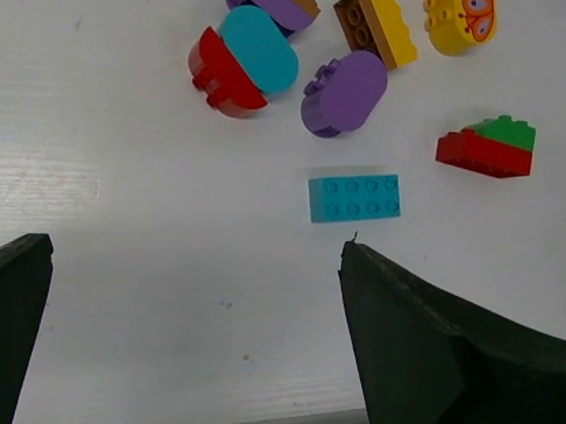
Which vertical direction in the frame gets the green brick at (516,132) over to the cyan rectangular studded brick at (352,197)?
Answer:
Down
Relative to the red studded plastic brick at (467,152), is the gripper positioned on the left or the right in this image?
Answer:
Left
Toward the green brick at (516,132): must the cyan rectangular studded brick at (352,197) shift left or right in the frame?
Answer:
Right
Is the gripper's fingertip position past the green brick at (516,132) after moving 20 in forward? Yes or no?
Answer:
Yes
